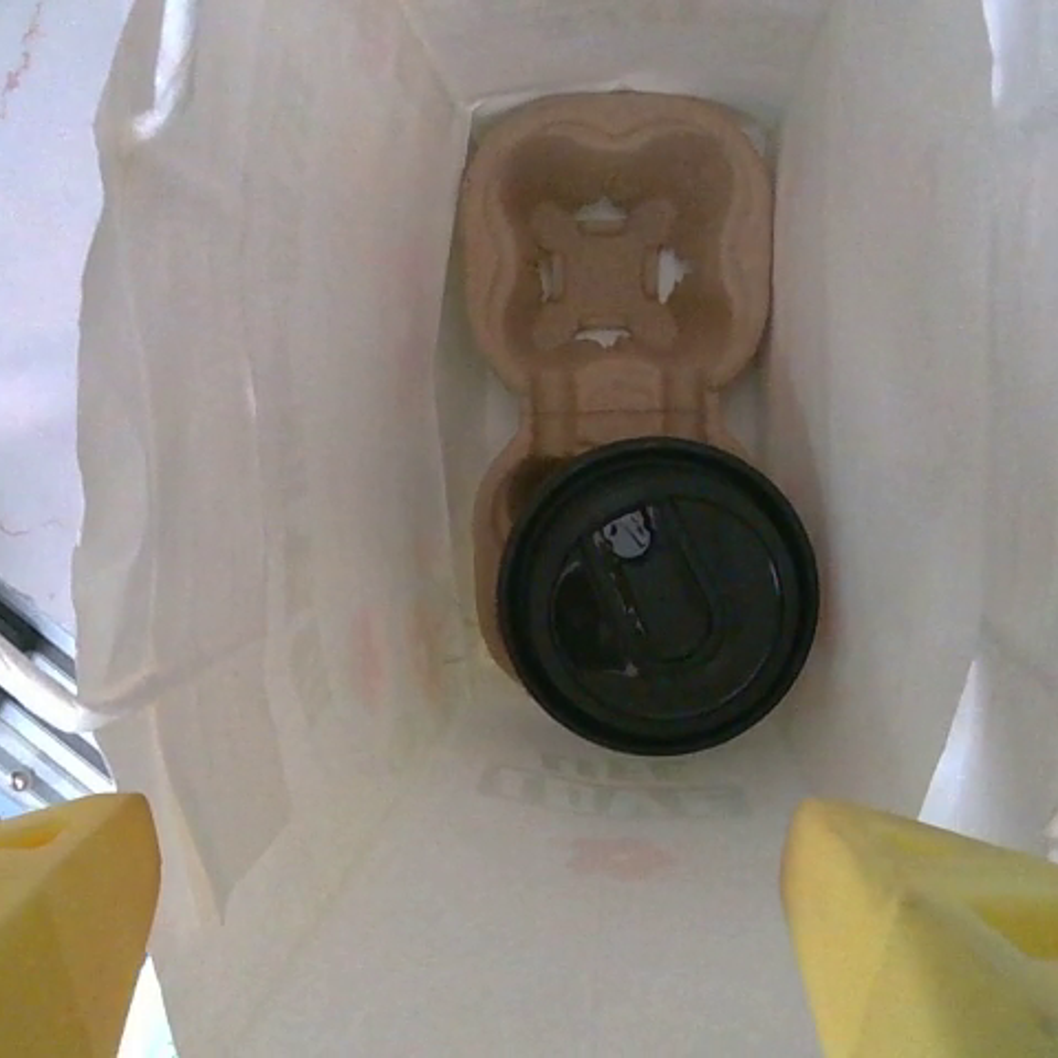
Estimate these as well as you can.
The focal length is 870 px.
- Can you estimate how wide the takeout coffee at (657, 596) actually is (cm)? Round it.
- 8 cm
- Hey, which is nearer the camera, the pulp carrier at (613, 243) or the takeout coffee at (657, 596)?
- The takeout coffee
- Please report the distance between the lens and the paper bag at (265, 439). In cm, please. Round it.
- 17 cm
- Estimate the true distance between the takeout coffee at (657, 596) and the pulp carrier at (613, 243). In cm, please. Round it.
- 17 cm
